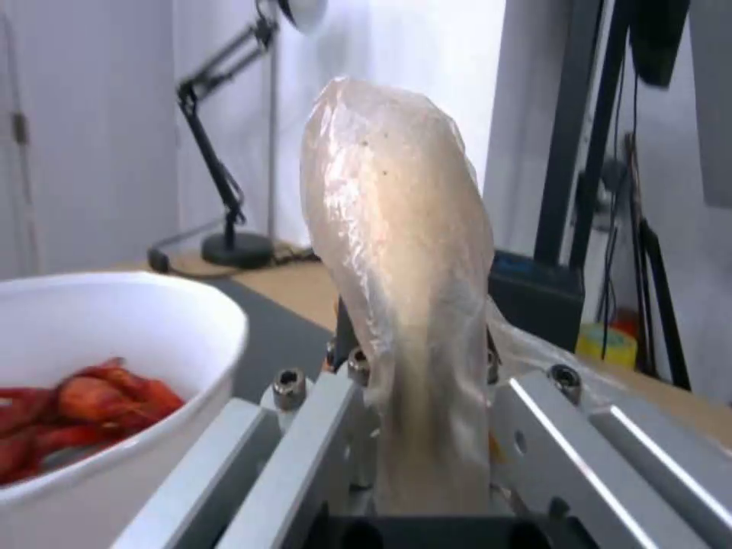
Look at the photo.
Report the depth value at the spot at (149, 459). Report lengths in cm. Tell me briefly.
Depth: 17.7 centimetres.

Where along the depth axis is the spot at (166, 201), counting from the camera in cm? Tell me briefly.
Maybe 107.0 centimetres.

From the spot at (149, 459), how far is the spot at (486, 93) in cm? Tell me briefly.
Just about 59.6 centimetres.

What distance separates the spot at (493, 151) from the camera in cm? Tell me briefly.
It's roughly 63.5 centimetres from the lens.

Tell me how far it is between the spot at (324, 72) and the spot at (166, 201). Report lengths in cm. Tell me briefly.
That's roughly 58.3 centimetres.

